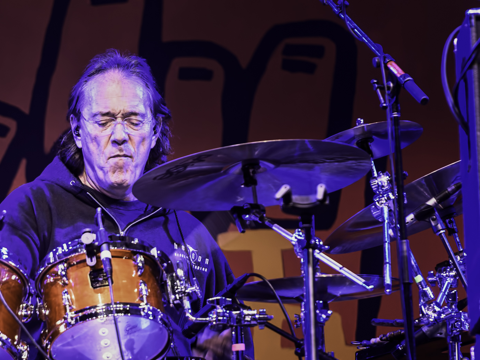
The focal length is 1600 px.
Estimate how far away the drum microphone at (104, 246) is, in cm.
572.3
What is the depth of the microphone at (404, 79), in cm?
522.3
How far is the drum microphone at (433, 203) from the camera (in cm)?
678.5
